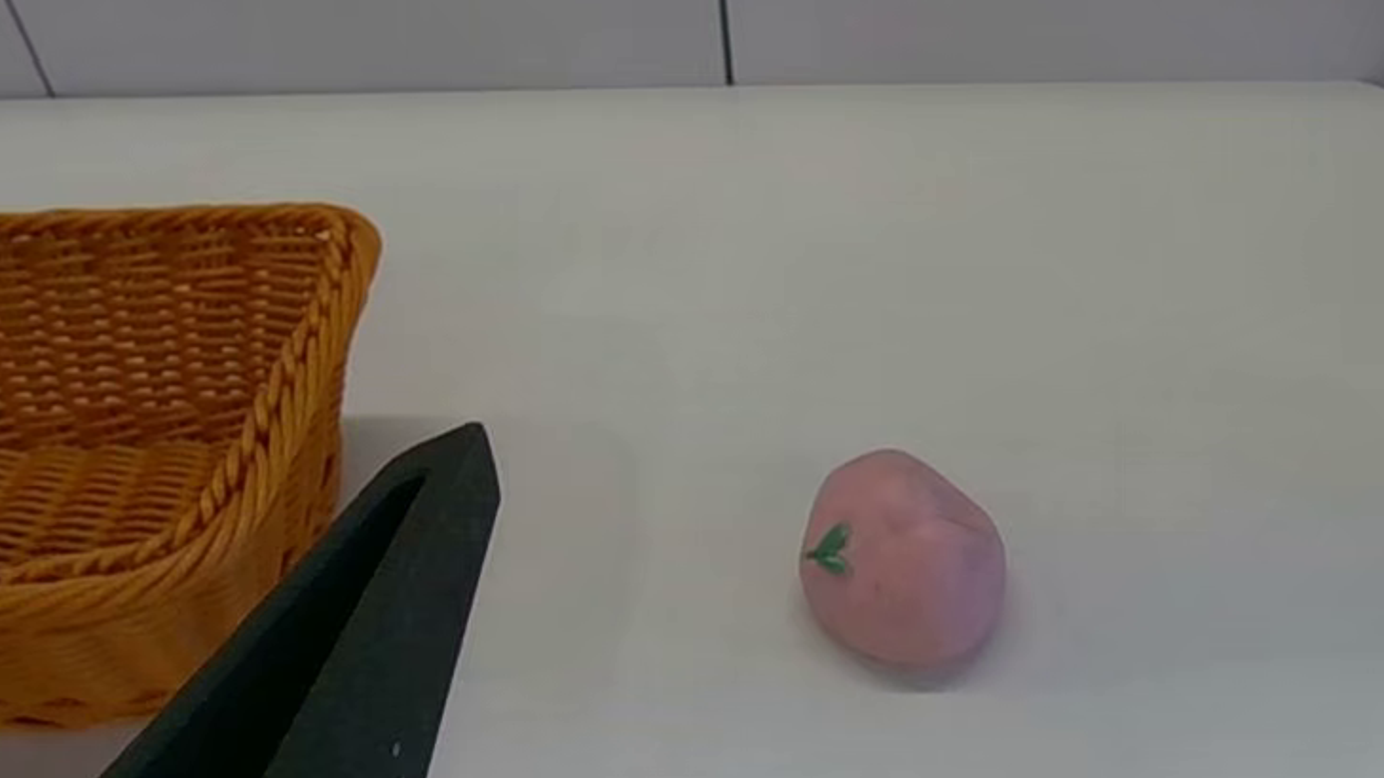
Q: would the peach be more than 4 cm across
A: Yes
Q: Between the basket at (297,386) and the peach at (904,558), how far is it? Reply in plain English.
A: roughly 17.0 cm
